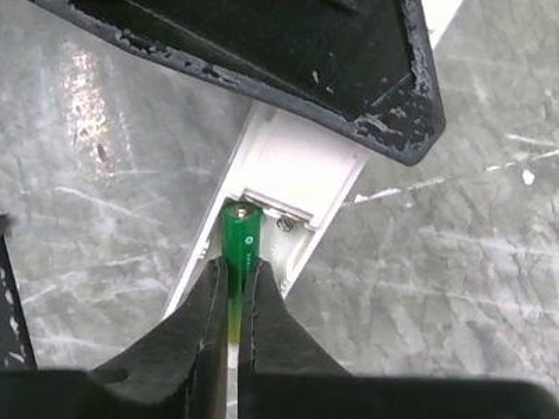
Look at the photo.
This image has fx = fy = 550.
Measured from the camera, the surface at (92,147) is 25.8 centimeters away.
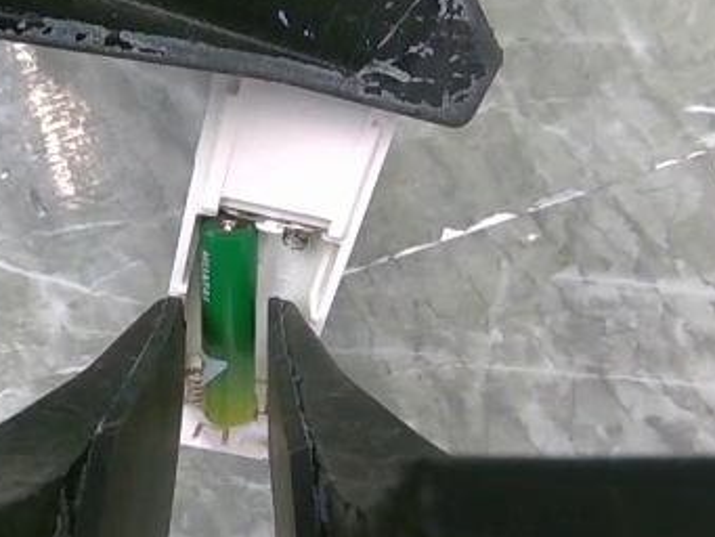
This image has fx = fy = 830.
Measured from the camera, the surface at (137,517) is 9.6 centimeters away.
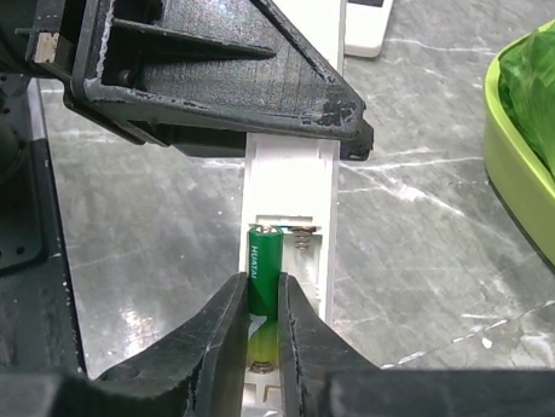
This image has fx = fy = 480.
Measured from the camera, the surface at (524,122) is 29.0 centimeters away.
